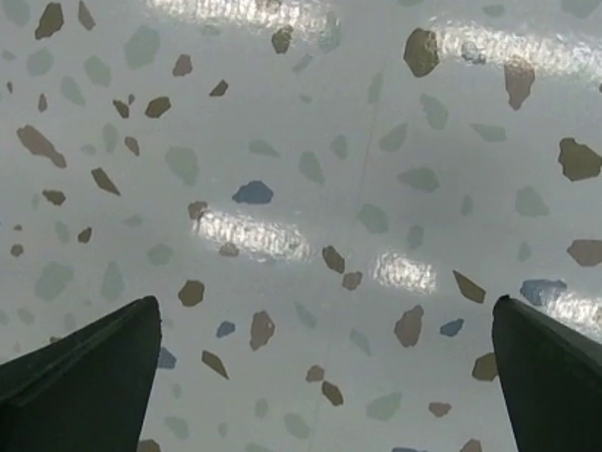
I'd like to know which is nearer the camera: pixel column 363, row 69 or pixel column 129, row 171.
pixel column 363, row 69
What's the camera depth reading for pixel column 157, row 59? I need it in mm. Just the number.
270
How far from pixel column 190, row 110 is pixel column 157, row 59? I need it in mm. Just the number.
28
Pixel column 531, row 378 — depth? I need it in mm. Just the number.
119
Looking at this photo, what's the depth of pixel column 190, row 110? I need it in mm. Just the number.
270
From where this photo was taken, how far away is pixel column 119, row 353? I need it in mm. Just the number.
122
Depth reading at pixel column 257, row 417? I need it in mm. Just the number.
290
Now find how far pixel column 257, row 417 is from pixel column 363, row 69. I need it in mm. Just the number.
176
